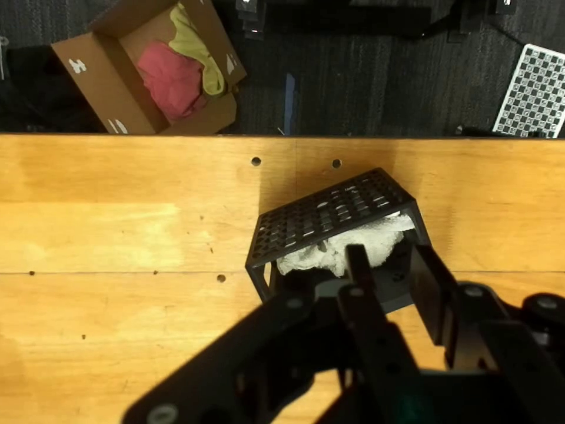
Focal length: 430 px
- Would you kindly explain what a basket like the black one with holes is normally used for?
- It is normally used for holding and organising small items.
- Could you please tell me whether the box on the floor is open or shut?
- Open
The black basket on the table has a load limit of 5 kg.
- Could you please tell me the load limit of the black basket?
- 5 kg
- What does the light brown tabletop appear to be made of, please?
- Wood
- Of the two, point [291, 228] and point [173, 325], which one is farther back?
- point [173, 325]
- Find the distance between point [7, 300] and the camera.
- 48.1 cm
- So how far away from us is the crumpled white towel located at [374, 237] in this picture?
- 35.4 cm
